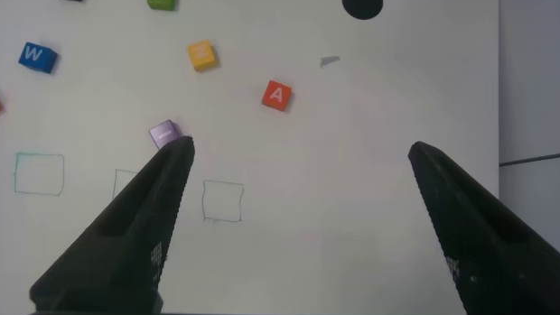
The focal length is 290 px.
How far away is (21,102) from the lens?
1.210ft

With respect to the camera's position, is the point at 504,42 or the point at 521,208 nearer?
the point at 521,208

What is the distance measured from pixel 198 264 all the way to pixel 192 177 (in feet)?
0.35

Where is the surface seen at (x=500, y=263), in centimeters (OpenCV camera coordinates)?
(5.7, 2.7, 7.4)

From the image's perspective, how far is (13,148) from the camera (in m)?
0.36

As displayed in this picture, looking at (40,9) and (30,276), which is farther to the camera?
(40,9)

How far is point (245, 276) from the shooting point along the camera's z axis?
356 millimetres

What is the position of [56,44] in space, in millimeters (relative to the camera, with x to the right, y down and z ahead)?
(-293, -148, 381)

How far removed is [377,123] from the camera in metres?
0.39

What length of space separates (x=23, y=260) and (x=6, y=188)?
0.09 meters

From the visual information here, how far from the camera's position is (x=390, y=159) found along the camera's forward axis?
0.39m

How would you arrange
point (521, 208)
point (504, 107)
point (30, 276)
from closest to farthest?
point (30, 276)
point (521, 208)
point (504, 107)

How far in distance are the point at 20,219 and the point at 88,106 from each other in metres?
0.16

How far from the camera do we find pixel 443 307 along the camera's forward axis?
364mm

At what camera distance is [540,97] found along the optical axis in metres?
0.36

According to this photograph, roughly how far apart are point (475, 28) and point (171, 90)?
43.6 centimetres

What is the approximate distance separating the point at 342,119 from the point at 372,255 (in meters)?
0.18

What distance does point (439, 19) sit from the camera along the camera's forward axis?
418 mm

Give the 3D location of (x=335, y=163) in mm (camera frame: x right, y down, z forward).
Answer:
(72, 8, 382)

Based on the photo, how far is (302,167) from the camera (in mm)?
379

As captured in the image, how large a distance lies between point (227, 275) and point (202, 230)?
63mm

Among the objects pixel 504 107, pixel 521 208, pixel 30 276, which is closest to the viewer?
pixel 30 276

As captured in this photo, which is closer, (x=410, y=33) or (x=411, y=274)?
(x=411, y=274)
